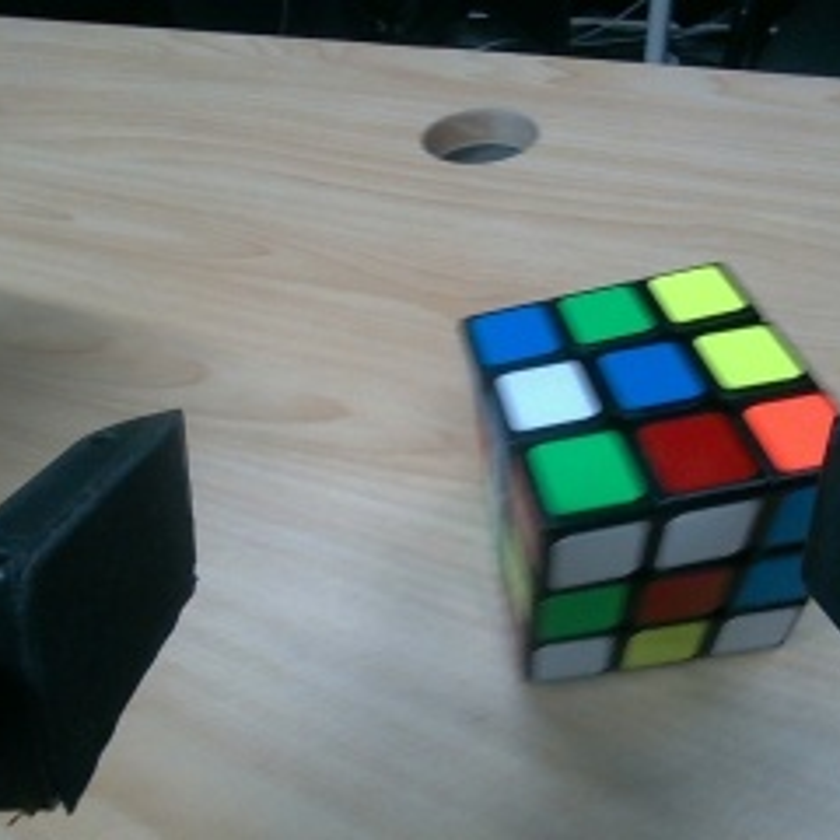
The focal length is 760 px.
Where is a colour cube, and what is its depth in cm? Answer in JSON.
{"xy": [656, 411], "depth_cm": 12.9}
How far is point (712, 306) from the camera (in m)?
0.145
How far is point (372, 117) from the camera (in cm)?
34.6
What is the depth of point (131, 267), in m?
0.281
